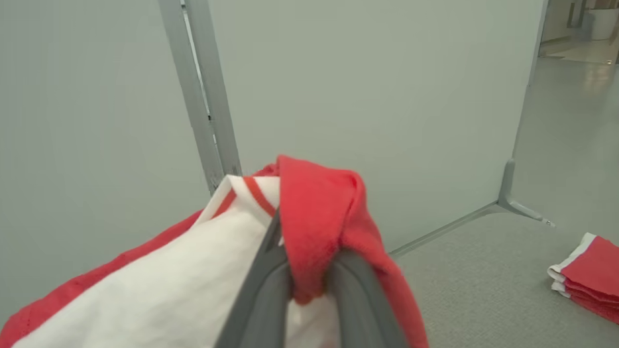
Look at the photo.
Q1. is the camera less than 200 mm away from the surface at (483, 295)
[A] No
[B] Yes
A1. A

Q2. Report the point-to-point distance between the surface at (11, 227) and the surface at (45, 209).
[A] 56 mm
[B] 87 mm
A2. A

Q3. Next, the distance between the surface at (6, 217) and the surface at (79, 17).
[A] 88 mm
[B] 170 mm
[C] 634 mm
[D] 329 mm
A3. D

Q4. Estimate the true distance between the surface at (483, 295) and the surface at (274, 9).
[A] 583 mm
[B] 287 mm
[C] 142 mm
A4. A

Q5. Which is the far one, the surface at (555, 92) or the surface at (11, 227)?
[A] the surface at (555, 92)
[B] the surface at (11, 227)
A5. A

